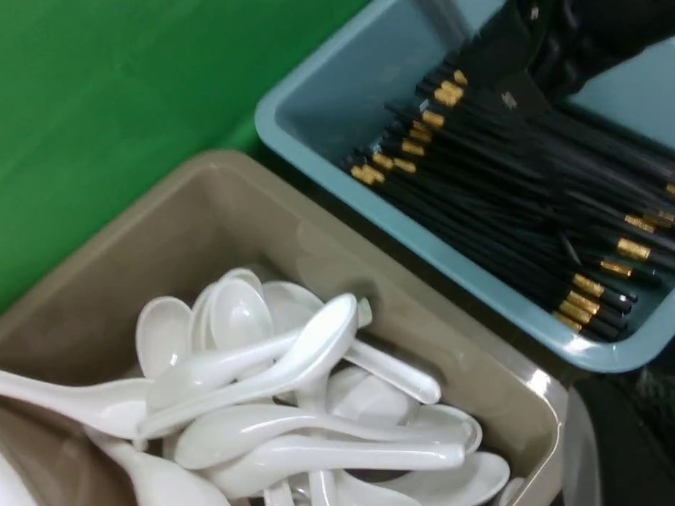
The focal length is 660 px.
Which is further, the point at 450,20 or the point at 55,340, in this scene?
the point at 450,20

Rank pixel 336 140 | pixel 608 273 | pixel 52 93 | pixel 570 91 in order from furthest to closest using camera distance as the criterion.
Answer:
pixel 336 140, pixel 608 273, pixel 52 93, pixel 570 91

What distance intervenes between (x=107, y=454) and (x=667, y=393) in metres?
0.39

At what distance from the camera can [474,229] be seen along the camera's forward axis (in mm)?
472

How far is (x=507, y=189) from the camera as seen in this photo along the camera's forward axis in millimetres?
484

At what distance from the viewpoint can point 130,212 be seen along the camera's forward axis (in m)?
0.44

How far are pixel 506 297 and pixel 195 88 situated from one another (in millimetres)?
236

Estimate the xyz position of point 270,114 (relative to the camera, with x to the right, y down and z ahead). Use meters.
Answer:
(-0.047, -0.097, 0.467)

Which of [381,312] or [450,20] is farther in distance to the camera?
[450,20]

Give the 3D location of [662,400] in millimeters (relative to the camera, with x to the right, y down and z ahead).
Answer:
(51, 23, 102)

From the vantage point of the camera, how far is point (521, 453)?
355 mm

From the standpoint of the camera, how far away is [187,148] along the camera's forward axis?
452 millimetres

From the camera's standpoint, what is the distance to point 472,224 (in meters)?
0.47

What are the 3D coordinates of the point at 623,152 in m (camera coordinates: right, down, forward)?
(0.205, -0.072, 0.466)

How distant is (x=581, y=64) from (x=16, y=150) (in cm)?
29.2

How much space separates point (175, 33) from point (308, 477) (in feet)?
0.88

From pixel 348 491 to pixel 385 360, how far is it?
78mm

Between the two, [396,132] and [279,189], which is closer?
[279,189]

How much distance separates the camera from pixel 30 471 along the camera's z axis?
14.41 inches

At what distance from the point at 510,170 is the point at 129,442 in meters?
0.32

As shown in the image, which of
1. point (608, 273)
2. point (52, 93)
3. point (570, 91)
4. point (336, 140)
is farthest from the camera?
point (336, 140)

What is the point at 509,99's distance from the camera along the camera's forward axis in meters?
0.30

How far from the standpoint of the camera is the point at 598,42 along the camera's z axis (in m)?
0.28
